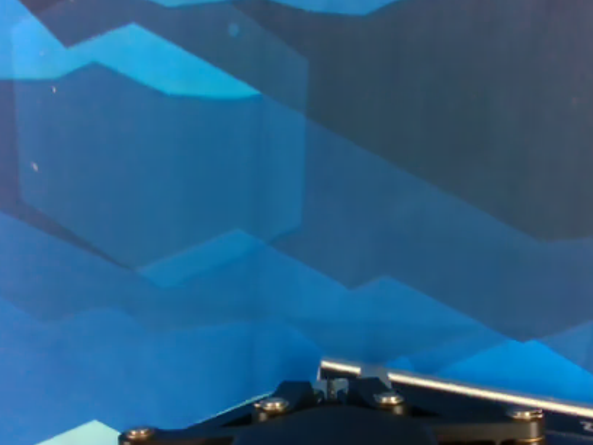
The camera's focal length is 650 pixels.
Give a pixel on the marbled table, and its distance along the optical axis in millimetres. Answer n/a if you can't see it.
n/a
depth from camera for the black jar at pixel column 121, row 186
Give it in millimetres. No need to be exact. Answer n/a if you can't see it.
n/a
What's the distance to the spot at column 570, row 431 from the camera position? Give it in millimetres. No need to be exact.
About 433mm.
Report the depth value at the spot at column 38, row 119. Give it in millimetres. No need to be exact.
About 395mm.
Locate the thin silver strip and estimate the distance from the camera (millimetres). Answer n/a if you can't see it.
column 493, row 391, 438mm
